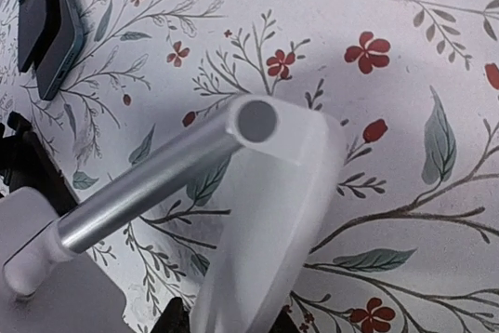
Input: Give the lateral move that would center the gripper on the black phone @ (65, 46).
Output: Left 11.4 centimeters
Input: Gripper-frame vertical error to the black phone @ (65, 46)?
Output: Up 6.6 centimeters
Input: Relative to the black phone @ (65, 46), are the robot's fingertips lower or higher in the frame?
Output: Lower
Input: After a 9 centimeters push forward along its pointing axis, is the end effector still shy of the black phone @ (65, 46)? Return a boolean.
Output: True
